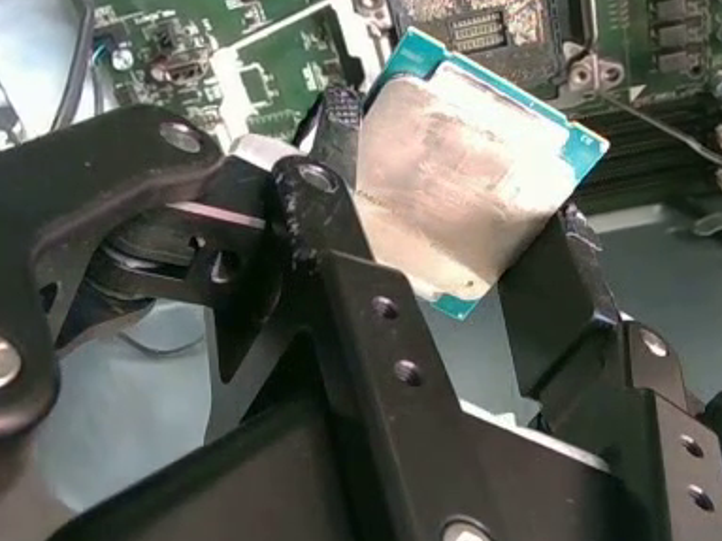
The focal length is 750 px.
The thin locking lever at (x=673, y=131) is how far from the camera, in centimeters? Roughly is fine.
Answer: 29 cm.
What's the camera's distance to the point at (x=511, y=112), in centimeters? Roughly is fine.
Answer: 13 cm.
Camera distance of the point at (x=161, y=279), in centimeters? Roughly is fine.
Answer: 10 cm.
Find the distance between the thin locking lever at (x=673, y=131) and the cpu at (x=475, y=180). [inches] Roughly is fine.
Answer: 7 in.
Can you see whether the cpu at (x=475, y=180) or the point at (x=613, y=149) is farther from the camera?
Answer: The point at (x=613, y=149).
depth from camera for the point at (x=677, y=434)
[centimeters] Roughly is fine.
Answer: 9 cm.
